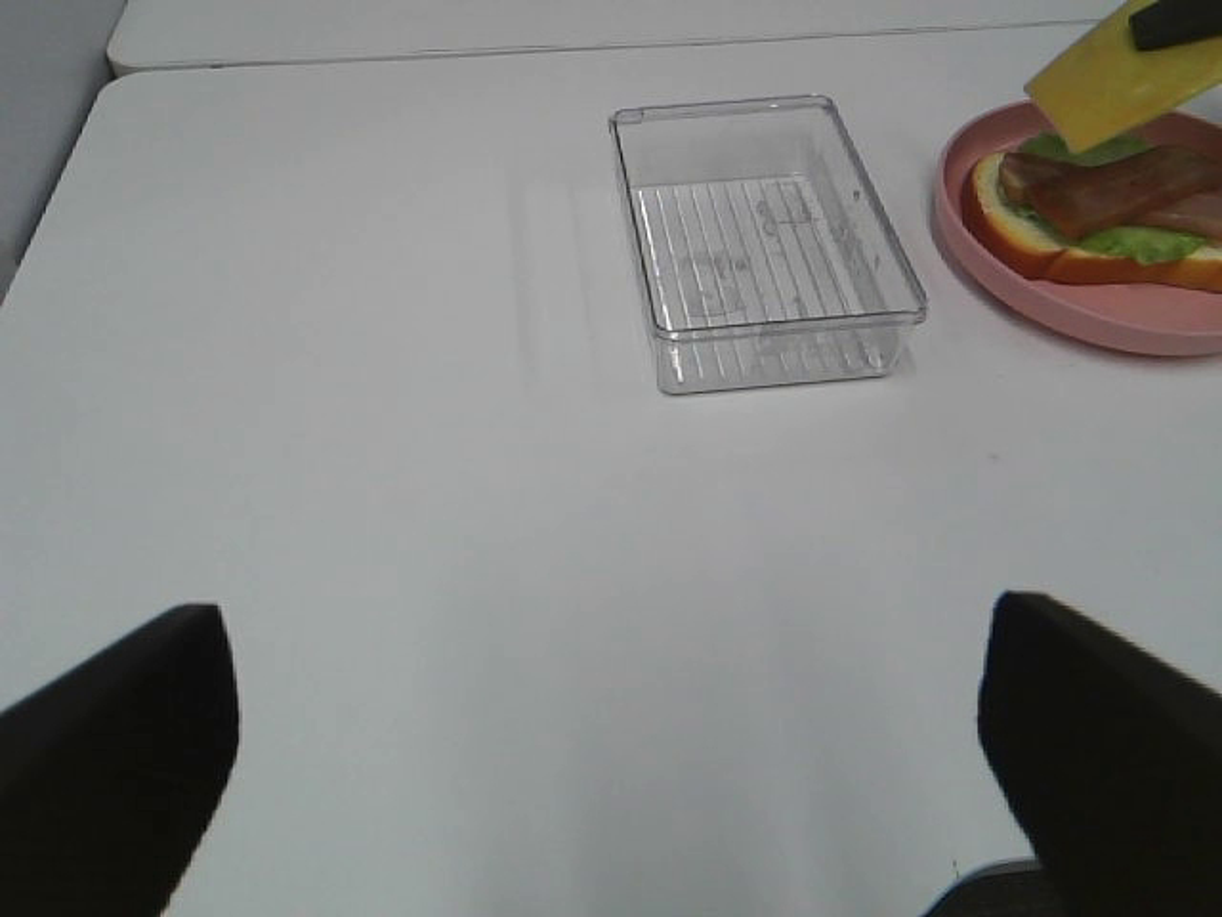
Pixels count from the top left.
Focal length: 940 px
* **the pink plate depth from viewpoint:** 50.7 centimetres
